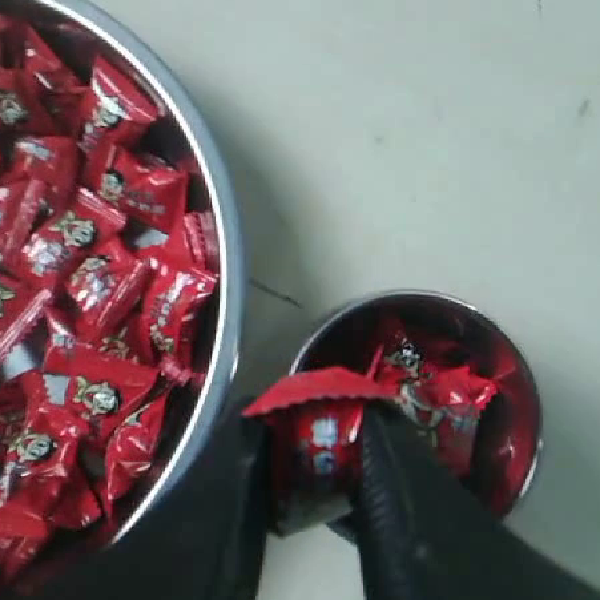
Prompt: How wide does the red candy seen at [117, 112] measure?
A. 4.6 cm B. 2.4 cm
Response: B

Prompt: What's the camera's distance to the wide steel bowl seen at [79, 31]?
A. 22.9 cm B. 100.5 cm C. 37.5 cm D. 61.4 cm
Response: A

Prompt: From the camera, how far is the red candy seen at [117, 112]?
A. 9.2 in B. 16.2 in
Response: A

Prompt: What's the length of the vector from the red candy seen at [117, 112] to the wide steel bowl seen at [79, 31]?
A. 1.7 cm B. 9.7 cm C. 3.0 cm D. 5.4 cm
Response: C

